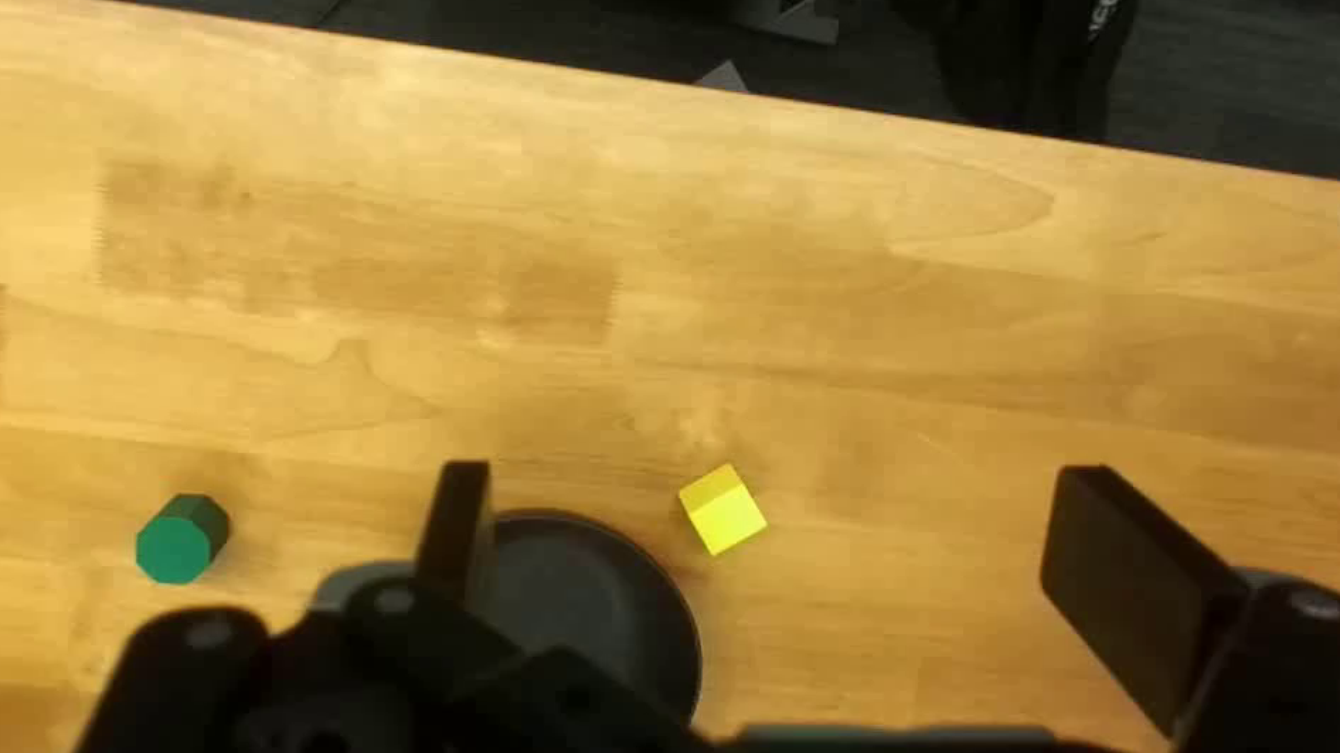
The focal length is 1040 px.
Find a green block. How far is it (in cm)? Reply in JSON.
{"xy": [186, 531], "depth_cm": 53.5}
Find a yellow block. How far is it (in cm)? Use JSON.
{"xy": [720, 506], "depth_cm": 55.6}
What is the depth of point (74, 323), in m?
0.552
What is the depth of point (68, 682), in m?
0.599
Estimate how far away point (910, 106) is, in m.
1.376
